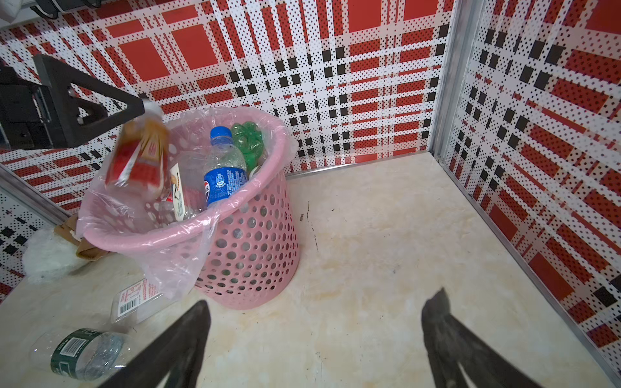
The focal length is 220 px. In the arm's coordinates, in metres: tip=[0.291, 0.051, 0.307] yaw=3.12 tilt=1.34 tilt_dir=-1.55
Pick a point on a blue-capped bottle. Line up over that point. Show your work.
Blue-capped bottle: pixel (223, 168)
Spot straight below the gripper: below the image
Offset right in the image ≈ -0.127 m
Offset up in the image ≈ 0.196 m
Image right, in the arm's axes = (cos(yaw), sin(yaw)) = (cos(3.12), sin(3.12)) = (-1.000, 0.022)
Image up, in the arm's axes = (-sin(yaw), cos(yaw)) = (-0.022, -1.000)
Move = offset right × image right + offset up × image up = -0.127 × (-1.000, 0.022) + 0.196 × (-0.022, -1.000) = (0.123, -0.199) m
Goal = tip + move = (0.291, 0.051) + (0.123, -0.199) = (0.414, -0.148) m
Length of the move = √(0.123² + (-0.199)²) = 0.234 m
Lined up before the move (within 0.02 m)? 0.234 ≥ 0.02, so no
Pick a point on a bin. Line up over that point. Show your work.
Bin: pixel (255, 241)
Spot straight below the gripper: below the image
Offset right in the image ≈ -0.098 m
Offset up in the image ≈ 0.140 m
Image right, in the arm's axes = (cos(yaw), sin(yaw)) = (cos(3.12), sin(3.12)) = (-1.000, 0.022)
Image up, in the arm's axes = (-sin(yaw), cos(yaw)) = (-0.022, -1.000)
Move = offset right × image right + offset up × image up = -0.098 × (-1.000, 0.022) + 0.140 × (-0.022, -1.000) = (0.095, -0.142) m
Goal = tip + move = (0.291, 0.051) + (0.095, -0.142) = (0.386, -0.091) m
Length of the move = √(0.095² + (-0.142)²) = 0.171 m
Lined up before the move (within 0.02 m)? 0.171 ≥ 0.02, so no
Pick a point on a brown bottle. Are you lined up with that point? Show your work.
Brown bottle: pixel (140, 155)
Spot straight below the gripper: below the image
Offset right in the image ≈ -0.220 m
Offset up in the image ≈ 0.195 m
Image right, in the arm's axes = (cos(yaw), sin(yaw)) = (cos(3.12), sin(3.12)) = (-1.000, 0.022)
Image up, in the arm's axes = (-sin(yaw), cos(yaw)) = (-0.022, -1.000)
Move = offset right × image right + offset up × image up = -0.220 × (-1.000, 0.022) + 0.195 × (-0.022, -1.000) = (0.216, -0.200) m
Goal = tip + move = (0.291, 0.051) + (0.216, -0.200) = (0.507, -0.149) m
Length of the move = √(0.216² + (-0.200)²) = 0.294 m
Lined up (within 0.02 m)? 0.294 ≥ 0.02, so no
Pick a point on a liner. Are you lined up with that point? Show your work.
Liner: pixel (175, 269)
Spot straight below the gripper: below the image
Offset right in the image ≈ -0.152 m
Offset up in the image ≈ 0.079 m
Image right, in the arm's axes = (cos(yaw), sin(yaw)) = (cos(3.12), sin(3.12)) = (-1.000, 0.022)
Image up, in the arm's axes = (-sin(yaw), cos(yaw)) = (-0.022, -1.000)
Move = offset right × image right + offset up × image up = -0.152 × (-1.000, 0.022) + 0.079 × (-0.022, -1.000) = (0.150, -0.082) m
Goal = tip + move = (0.291, 0.051) + (0.150, -0.082) = (0.441, -0.031) m
Length of the move = √(0.150² + (-0.082)²) = 0.171 m
Lined up (within 0.02 m)? 0.171 ≥ 0.02, so no
